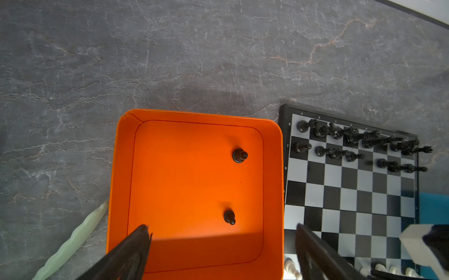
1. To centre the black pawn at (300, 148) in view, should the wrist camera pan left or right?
right
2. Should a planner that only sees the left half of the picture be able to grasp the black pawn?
no
